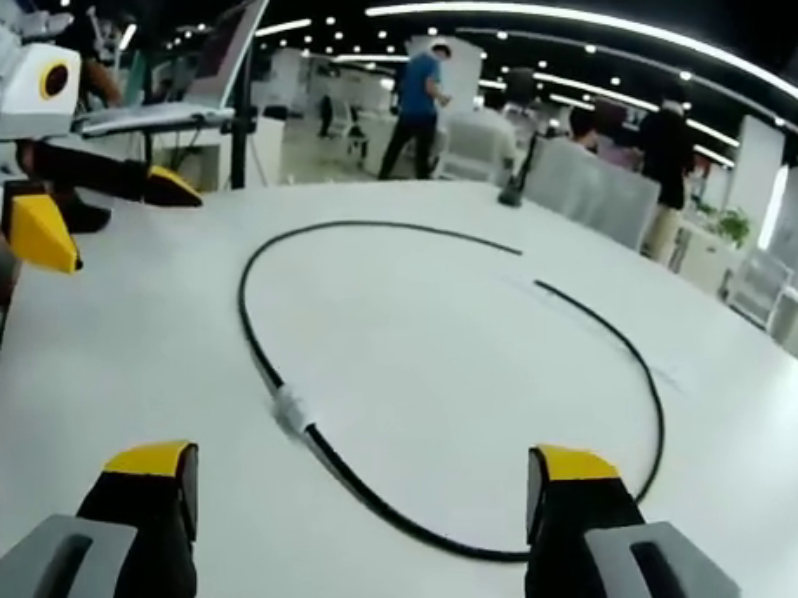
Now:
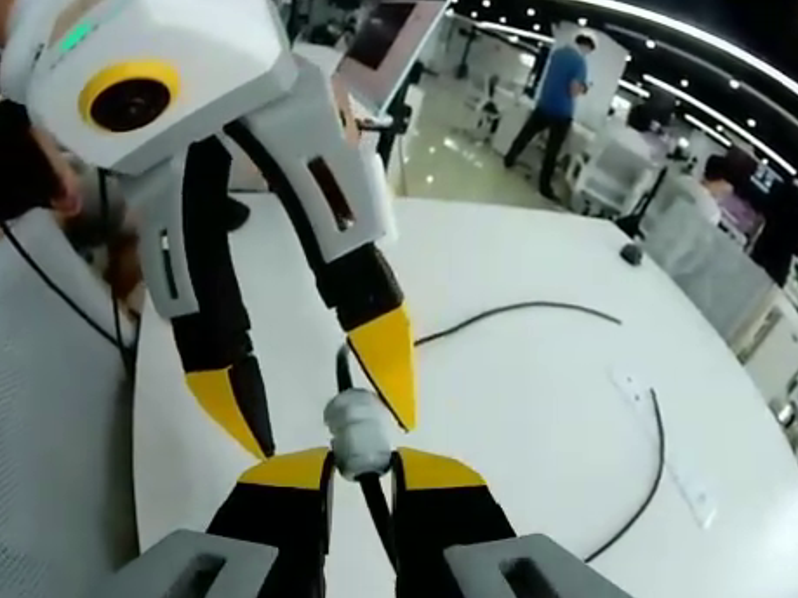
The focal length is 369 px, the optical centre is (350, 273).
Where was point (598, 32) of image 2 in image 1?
[451, 37]
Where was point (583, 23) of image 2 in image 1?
[434, 32]
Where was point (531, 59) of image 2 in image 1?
[391, 82]
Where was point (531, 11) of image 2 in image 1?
[382, 33]
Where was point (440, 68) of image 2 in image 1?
[303, 108]
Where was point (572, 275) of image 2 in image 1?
[449, 219]
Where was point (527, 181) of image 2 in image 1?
hidden
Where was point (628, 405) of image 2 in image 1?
[546, 303]
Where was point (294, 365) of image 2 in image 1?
[152, 319]
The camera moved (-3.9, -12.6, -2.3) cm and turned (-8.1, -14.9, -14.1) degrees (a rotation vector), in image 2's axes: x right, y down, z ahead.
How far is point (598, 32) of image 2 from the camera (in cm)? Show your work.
Same point in image 1: (451, 37)
Lens distortion: too large to triangulate
Estimated depth ≈ 371.0 cm
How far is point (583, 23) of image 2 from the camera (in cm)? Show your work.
Same point in image 1: (434, 32)
Lens distortion: too large to triangulate
Estimated depth ≈ 380.8 cm
